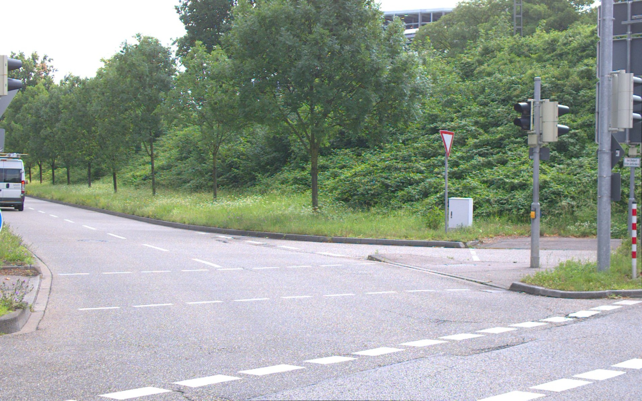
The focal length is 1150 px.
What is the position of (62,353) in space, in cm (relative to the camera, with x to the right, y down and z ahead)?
(-231, 140, 1031)

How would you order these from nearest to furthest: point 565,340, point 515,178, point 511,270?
1. point 565,340
2. point 511,270
3. point 515,178

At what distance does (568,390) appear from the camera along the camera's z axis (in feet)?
28.0

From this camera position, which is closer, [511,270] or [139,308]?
[139,308]

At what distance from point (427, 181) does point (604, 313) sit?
2462 centimetres

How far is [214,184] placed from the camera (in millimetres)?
63996

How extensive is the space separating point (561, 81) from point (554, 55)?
14.4 ft

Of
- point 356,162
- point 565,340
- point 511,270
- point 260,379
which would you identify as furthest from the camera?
point 356,162

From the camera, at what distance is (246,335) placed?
37.9 ft

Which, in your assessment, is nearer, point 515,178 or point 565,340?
point 565,340

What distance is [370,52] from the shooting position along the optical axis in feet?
121

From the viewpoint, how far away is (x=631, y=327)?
12378 millimetres

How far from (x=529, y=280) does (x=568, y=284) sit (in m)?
0.98

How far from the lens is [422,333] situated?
11665mm

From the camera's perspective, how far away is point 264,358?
32.8ft

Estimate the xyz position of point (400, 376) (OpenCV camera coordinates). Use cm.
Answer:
(65, 143, 915)

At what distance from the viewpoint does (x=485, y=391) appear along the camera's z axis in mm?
8511

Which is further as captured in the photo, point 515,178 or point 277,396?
point 515,178

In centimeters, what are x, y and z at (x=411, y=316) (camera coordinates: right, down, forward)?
(107, 138, 1324)

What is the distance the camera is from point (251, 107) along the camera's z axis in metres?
39.7

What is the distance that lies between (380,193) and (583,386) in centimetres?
3132

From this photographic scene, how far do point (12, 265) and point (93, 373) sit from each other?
7.39 metres

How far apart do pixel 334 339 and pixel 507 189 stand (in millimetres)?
25007
